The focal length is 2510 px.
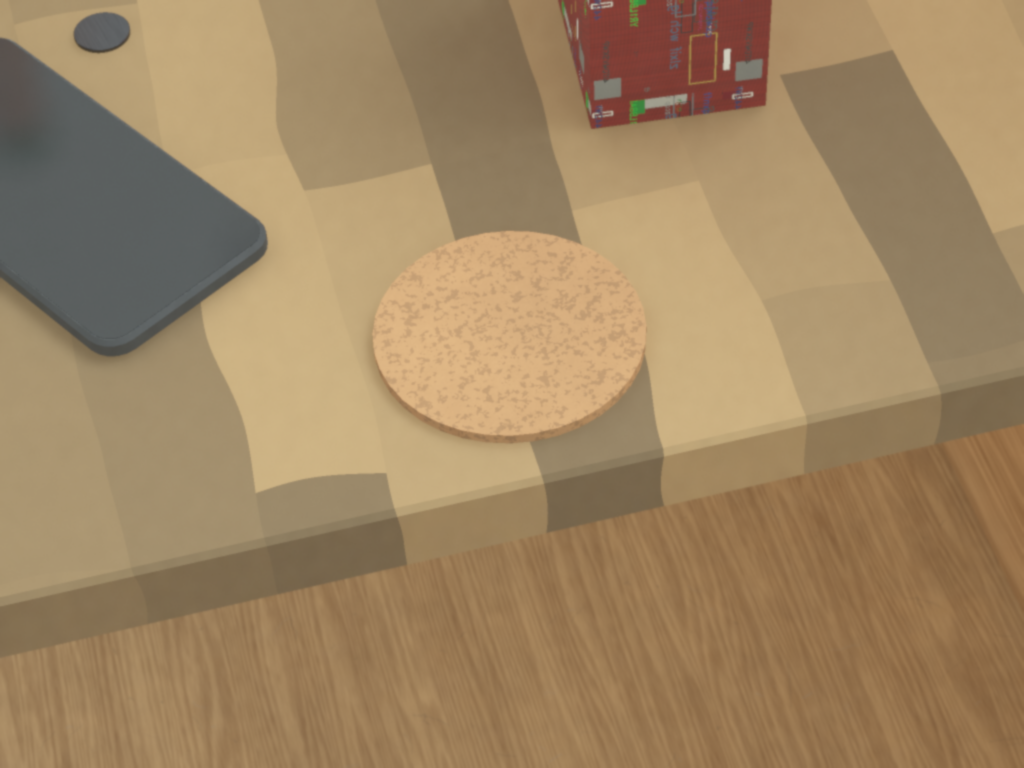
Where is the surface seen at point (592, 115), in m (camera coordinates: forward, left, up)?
(0.892, -0.029, 0.095)

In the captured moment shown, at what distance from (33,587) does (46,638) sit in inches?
0.93

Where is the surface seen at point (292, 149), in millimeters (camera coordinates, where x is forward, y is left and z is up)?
(897, 78, 84)

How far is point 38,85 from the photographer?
0.911 meters

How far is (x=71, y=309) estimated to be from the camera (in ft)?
2.751

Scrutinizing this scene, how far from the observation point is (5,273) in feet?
2.798

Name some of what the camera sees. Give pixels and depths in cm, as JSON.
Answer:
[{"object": "coaster", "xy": [509, 337], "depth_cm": 82.9}]

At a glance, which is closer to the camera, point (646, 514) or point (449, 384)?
point (449, 384)

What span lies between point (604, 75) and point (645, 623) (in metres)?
0.860

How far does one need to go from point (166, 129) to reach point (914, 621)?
0.910 meters

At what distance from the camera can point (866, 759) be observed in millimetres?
1618

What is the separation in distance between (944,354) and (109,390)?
275mm

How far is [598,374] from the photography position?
0.817 m

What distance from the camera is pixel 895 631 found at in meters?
1.682

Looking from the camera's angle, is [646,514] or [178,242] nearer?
[178,242]

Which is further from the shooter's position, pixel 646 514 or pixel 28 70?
pixel 646 514

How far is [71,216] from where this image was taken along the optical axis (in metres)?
0.867

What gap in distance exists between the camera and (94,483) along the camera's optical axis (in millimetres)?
800
